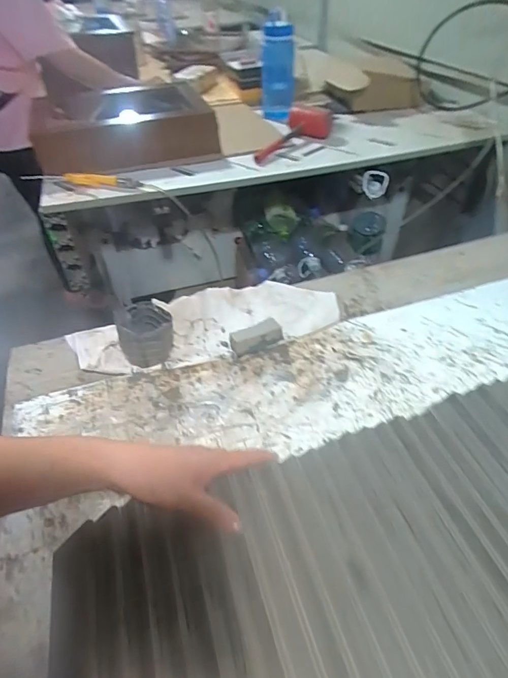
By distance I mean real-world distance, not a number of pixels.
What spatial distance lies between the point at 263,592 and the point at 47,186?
3.686 ft

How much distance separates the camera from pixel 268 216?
52.06 inches

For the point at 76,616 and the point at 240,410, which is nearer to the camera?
the point at 76,616

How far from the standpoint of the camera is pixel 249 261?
152.6cm

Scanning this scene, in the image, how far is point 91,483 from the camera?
0.327 metres

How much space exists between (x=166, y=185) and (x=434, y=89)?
0.923 meters

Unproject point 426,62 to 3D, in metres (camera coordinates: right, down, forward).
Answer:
(0.527, -0.843, 1.222)

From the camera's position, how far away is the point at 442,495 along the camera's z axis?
0.359m

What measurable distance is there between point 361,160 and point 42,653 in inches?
49.13

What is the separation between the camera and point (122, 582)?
0.322 metres

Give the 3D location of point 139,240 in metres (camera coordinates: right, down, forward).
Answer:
(-0.422, -0.366, 1.484)

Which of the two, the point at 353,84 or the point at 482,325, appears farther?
the point at 353,84

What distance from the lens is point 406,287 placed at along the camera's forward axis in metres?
0.659

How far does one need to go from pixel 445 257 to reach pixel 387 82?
0.895 metres

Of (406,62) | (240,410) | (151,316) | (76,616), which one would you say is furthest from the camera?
(406,62)

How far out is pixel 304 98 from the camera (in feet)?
4.797

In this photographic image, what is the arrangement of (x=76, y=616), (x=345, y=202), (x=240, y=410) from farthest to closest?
1. (x=345, y=202)
2. (x=240, y=410)
3. (x=76, y=616)

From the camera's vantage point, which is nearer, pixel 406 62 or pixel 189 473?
pixel 189 473

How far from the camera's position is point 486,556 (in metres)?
0.327

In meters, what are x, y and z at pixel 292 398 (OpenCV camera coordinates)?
(0.048, 0.075, 0.505)

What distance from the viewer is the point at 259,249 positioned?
1436 millimetres

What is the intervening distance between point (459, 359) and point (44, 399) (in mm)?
553

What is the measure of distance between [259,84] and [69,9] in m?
1.306
